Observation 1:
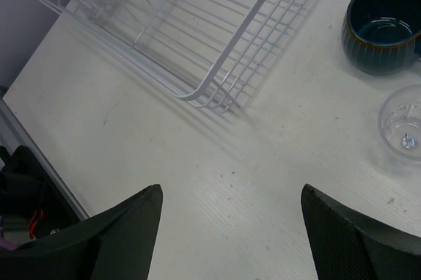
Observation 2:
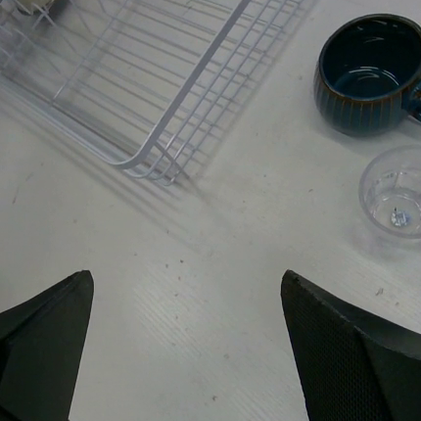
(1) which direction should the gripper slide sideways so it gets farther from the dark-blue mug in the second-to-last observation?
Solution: Left
